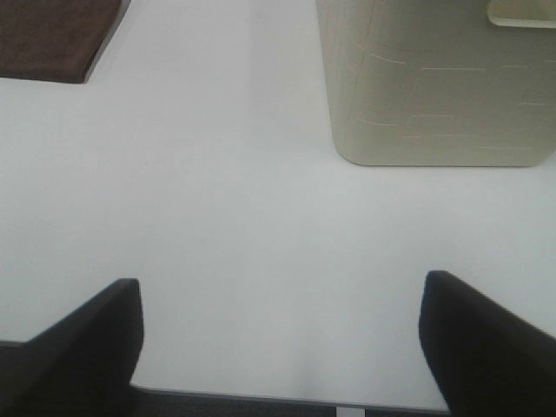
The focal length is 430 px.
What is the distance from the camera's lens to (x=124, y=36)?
1.723ft

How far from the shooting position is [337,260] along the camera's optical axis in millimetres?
369

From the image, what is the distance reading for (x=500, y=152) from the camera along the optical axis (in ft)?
1.324

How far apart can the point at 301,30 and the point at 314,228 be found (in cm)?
28.4

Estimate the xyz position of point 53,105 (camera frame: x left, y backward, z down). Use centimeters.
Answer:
(23.3, -45.6, -9.1)

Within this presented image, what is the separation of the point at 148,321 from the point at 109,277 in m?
0.052

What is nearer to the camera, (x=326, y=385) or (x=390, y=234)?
(x=326, y=385)

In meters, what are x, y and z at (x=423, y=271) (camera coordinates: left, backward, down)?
(-0.122, -0.367, 0.065)

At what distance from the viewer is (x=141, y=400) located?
30.4cm

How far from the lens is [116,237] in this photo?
0.373 metres

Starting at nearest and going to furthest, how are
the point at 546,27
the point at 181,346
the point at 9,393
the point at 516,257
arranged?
1. the point at 9,393
2. the point at 546,27
3. the point at 181,346
4. the point at 516,257

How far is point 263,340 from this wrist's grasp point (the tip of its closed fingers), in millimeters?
224

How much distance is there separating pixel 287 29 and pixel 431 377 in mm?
420

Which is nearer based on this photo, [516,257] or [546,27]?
[546,27]

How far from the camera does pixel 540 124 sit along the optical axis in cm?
36.6

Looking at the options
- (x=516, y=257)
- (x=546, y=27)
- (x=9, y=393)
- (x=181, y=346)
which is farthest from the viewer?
(x=516, y=257)

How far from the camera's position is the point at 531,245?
38.5cm

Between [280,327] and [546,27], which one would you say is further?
[280,327]

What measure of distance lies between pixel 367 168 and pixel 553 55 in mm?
177

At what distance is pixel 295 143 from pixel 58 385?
378 millimetres

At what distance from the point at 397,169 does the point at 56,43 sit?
403 mm

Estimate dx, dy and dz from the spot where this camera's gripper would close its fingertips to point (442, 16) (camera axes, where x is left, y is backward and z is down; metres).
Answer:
(-0.101, -0.150, -0.140)

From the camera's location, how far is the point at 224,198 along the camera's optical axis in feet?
1.313

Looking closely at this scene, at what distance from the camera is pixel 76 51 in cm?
49.1

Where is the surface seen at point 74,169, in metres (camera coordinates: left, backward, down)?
(0.191, -0.411, -0.022)

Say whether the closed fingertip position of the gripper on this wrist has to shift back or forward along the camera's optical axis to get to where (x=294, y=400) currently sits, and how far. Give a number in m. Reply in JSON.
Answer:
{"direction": "forward", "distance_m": 0.187}

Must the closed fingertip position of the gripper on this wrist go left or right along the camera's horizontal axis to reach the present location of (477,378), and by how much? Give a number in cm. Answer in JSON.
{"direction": "right", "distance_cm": 4.2}
